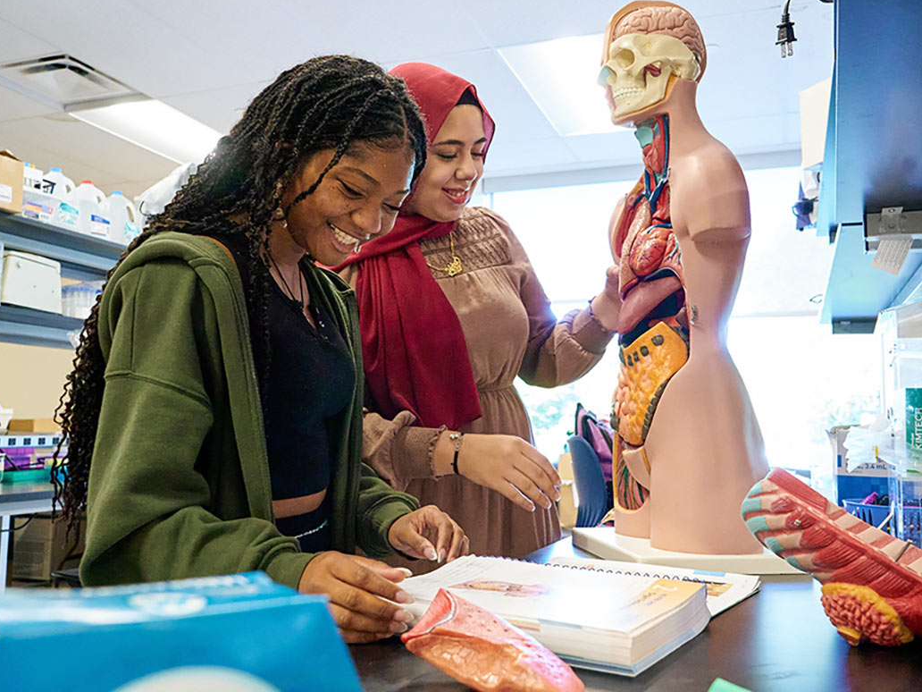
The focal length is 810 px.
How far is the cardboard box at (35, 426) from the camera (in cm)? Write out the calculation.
Edges: (8, 426), (57, 426)
Actual span ≈ 26.1 cm
Apparent span = 57 - 8 = 49 px
Distance from the camera = focal length * actual span / apparent span = 810 * 26.1 / 49 = 431.4 cm
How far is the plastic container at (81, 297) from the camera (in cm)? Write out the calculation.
Edges: (62, 289), (101, 289)
Actual span ≈ 18.1 cm
Apparent span = 101 - 62 = 39 px
Distance from the camera = focal length * actual span / apparent span = 810 * 18.1 / 39 = 375.9 cm
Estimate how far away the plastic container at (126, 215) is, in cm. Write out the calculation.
Edges: (121, 193), (121, 244)
Actual span ≈ 25.6 cm
Apparent span = 244 - 193 = 51 px
Distance from the camera = focal length * actual span / apparent span = 810 * 25.6 / 51 = 406.6 cm
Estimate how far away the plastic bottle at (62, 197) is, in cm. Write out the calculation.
Edges: (57, 167), (64, 227)
Actual span ≈ 27.3 cm
Apparent span = sqrt((64 - 57)^2 + (227 - 167)^2) = 60 px
Distance from the camera = focal length * actual span / apparent span = 810 * 27.3 / 60 = 368.6 cm
